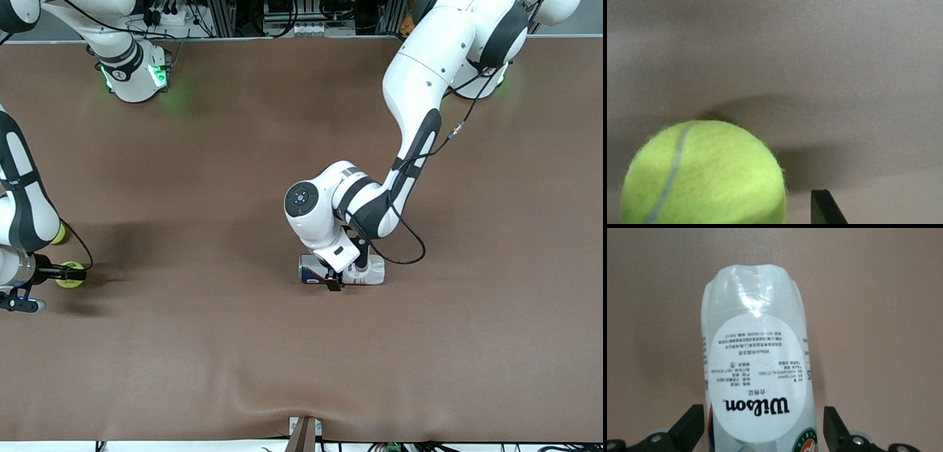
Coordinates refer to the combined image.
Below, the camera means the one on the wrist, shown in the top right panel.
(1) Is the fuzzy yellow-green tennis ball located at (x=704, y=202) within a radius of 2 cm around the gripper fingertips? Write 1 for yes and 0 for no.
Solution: 0
